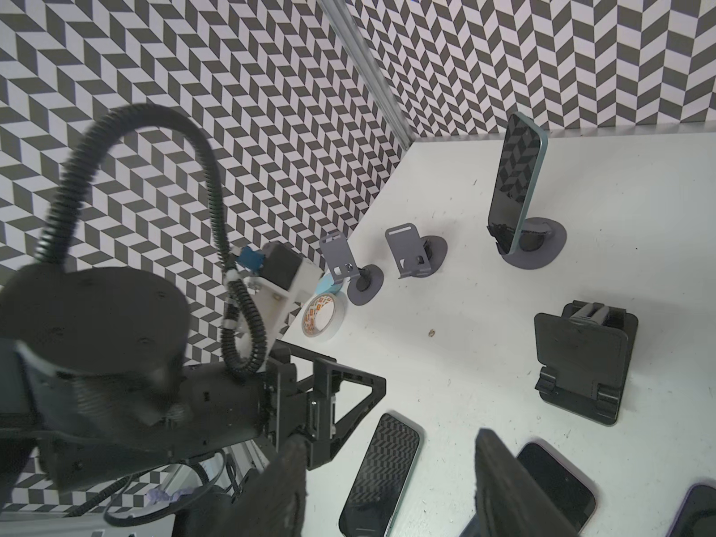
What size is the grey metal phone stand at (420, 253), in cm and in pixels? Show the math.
True span ≈ 8.6 cm
Edges: (410, 223), (428, 275)
Span in the image = sqrt((428 - 410)^2 + (275 - 223)^2) = 55 px
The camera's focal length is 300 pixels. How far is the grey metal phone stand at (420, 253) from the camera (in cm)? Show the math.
Distance from the camera = focal length * true span / span in the image = 300 * 8.6 / 55 = 46.9 cm
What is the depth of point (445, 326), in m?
0.45
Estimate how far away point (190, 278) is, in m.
0.58
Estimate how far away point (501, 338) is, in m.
0.39
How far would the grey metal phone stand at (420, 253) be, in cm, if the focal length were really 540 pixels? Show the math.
Distance from the camera = focal length * true span / span in the image = 540 * 8.6 / 55 = 84.4 cm
